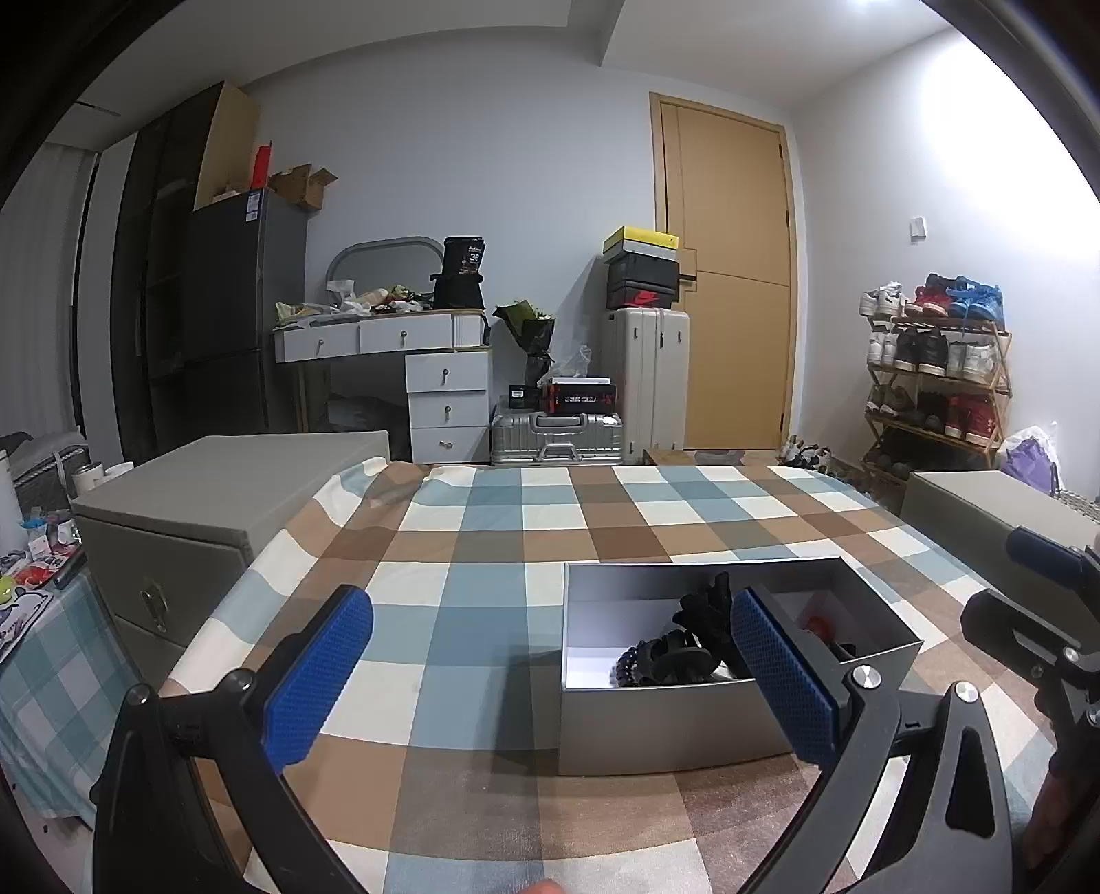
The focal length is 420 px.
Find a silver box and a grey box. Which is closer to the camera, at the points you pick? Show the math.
Silver box: pixel (521, 436), depth ≈ 149.3 cm
Grey box: pixel (708, 724), depth ≈ 14.4 cm
Comparison: 14.4 < 149.3
Answer: grey box
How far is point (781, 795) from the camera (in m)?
0.132
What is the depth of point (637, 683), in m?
0.205
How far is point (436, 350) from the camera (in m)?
1.602
